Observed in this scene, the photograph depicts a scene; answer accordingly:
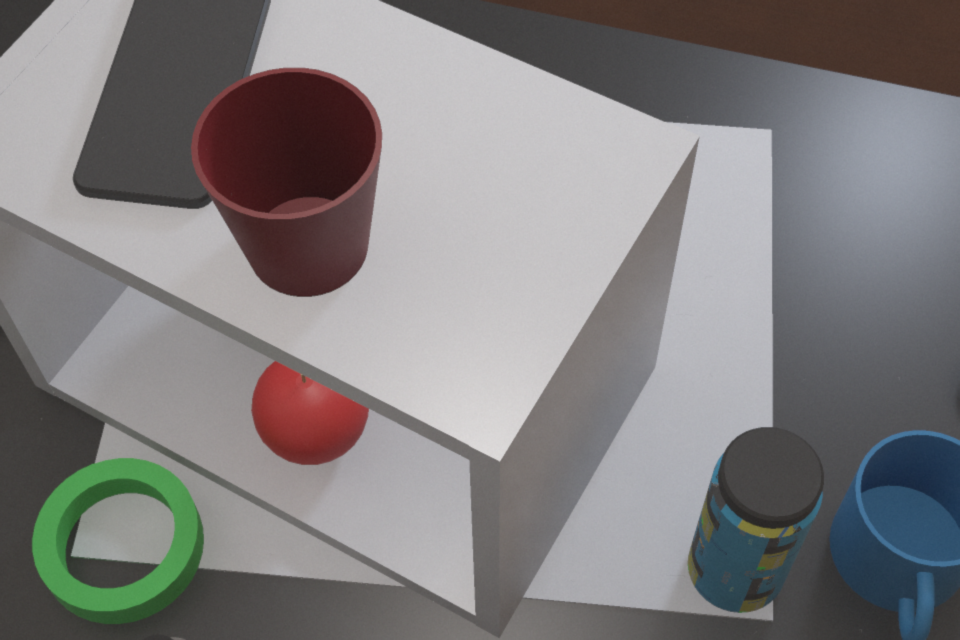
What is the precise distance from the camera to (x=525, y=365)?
724mm

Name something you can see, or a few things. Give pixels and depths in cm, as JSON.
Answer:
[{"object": "cup", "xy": [293, 168], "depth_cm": 75.7}]

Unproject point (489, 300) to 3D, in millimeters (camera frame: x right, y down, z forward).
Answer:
(5, -10, 744)

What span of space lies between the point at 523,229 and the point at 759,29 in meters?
0.80

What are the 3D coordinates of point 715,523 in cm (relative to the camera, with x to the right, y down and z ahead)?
(13.6, 11.8, 84.3)

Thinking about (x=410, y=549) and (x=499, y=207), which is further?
(x=410, y=549)

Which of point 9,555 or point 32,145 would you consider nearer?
point 32,145

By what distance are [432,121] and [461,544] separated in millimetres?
287

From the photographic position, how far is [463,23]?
1190 millimetres

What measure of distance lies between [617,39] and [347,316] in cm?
52.4

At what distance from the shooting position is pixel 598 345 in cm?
79.6

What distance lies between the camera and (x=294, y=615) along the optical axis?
934mm

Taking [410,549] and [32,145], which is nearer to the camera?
[32,145]

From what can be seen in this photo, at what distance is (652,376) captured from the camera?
3.339 feet

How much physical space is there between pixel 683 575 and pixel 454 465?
16.5 cm

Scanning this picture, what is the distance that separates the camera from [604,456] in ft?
3.24

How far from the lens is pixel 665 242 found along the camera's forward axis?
844 mm

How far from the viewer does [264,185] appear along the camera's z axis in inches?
29.73
